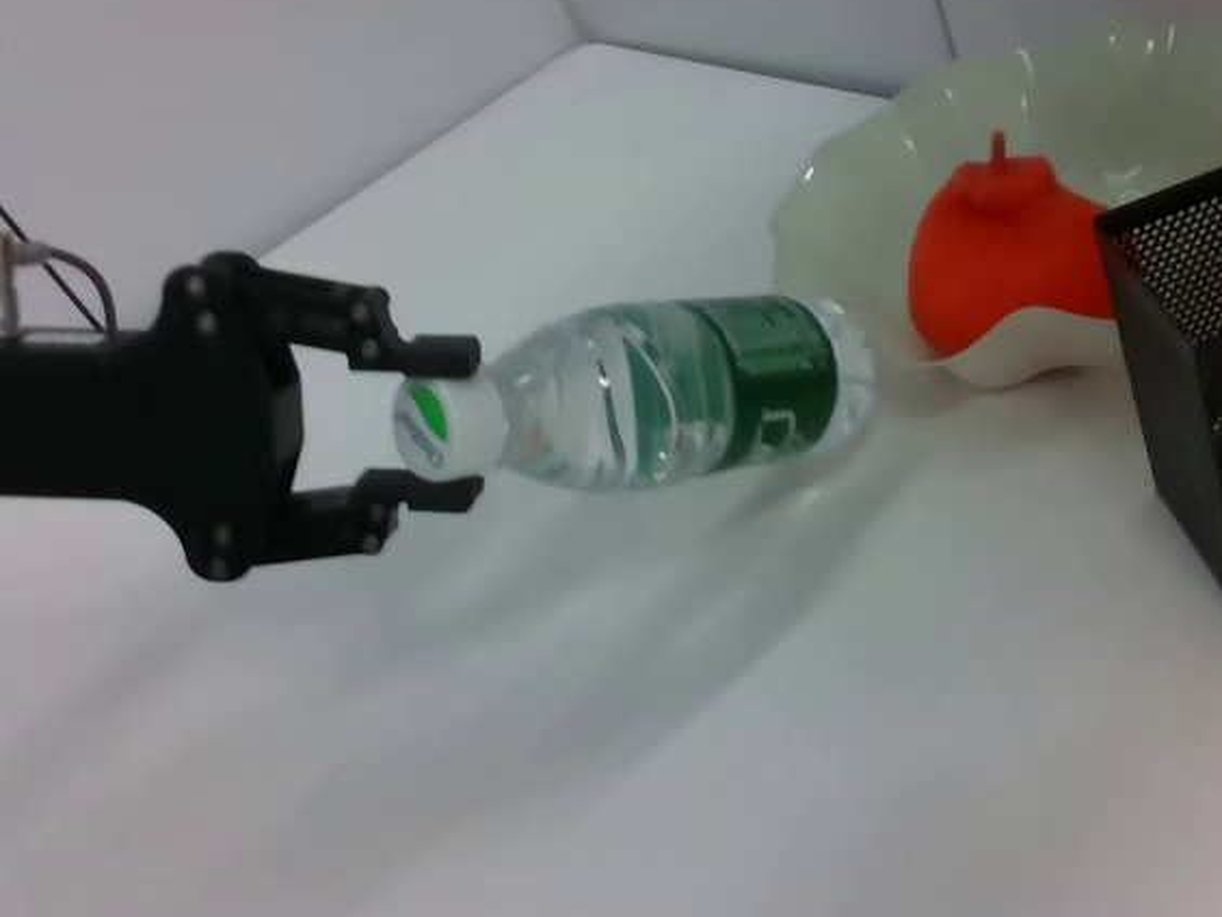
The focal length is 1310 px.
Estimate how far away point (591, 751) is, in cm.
45.1
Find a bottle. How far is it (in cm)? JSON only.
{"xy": [673, 392], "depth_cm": 42.3}
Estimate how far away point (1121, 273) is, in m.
0.362
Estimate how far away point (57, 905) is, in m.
0.497
